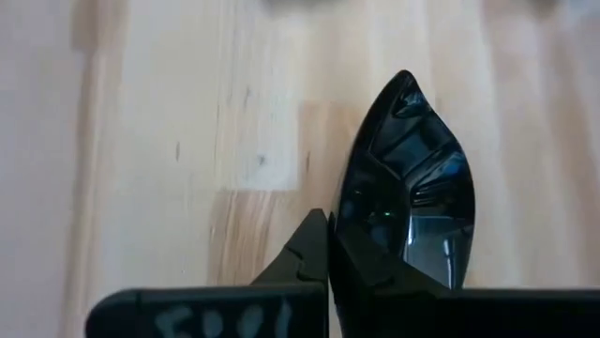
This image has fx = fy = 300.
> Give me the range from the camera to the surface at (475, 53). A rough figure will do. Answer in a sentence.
It's 201 millimeters away.
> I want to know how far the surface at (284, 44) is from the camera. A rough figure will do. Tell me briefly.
Depth: 167 millimeters.
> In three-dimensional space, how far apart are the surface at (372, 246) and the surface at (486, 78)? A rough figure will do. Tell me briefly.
~180 millimeters
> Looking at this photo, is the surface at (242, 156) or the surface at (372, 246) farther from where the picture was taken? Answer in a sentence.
The surface at (242, 156) is more distant.
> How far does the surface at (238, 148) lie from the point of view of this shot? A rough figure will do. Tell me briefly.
151 millimeters, roughly.
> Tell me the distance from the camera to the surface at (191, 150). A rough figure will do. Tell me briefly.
Close to 146 millimeters.
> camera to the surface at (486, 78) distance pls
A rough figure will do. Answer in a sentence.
That's 200 millimeters.
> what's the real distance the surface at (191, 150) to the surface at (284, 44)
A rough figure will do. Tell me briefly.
Just about 77 millimeters.
